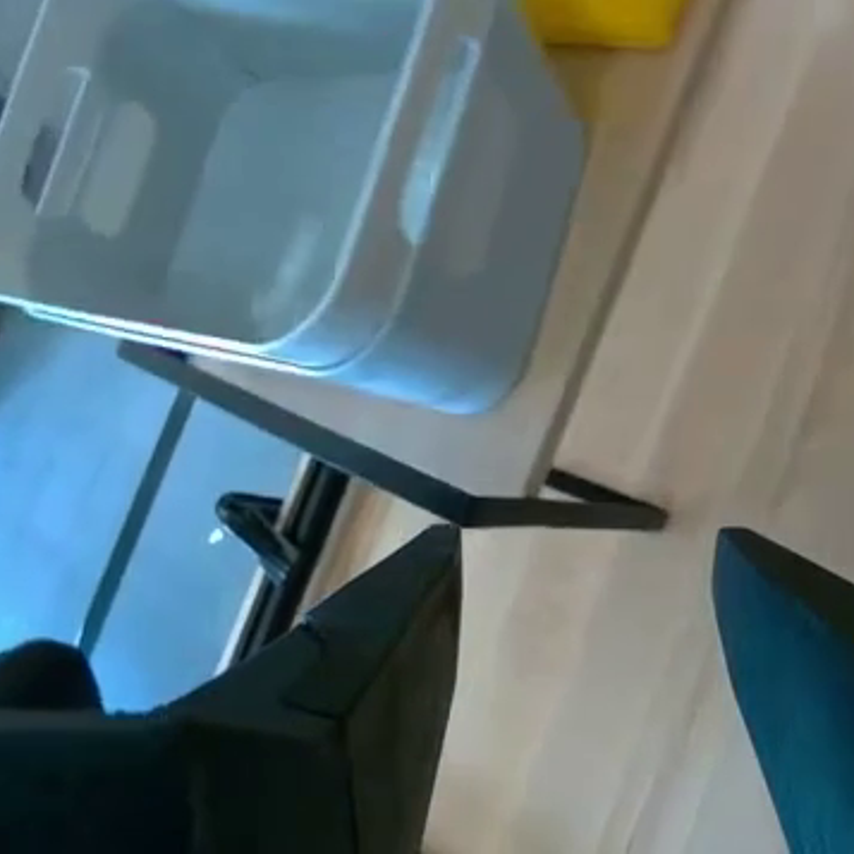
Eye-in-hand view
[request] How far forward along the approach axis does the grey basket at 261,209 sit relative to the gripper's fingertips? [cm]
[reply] About 25.7 centimetres.
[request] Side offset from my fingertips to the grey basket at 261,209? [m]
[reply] 0.131 metres to the left to line up with the grey basket at 261,209.
